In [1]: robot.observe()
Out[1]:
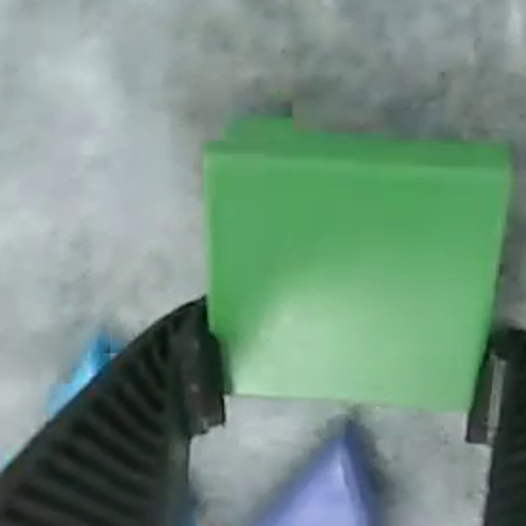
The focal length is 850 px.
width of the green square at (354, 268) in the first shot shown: 3.8 centimetres.
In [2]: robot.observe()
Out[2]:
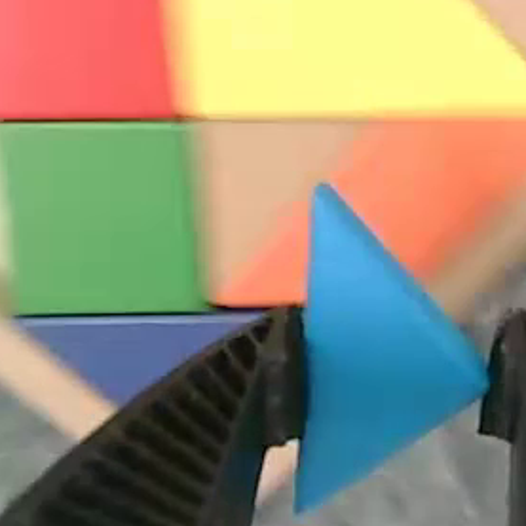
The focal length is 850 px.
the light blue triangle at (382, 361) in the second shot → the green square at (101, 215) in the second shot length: 6.6 centimetres.
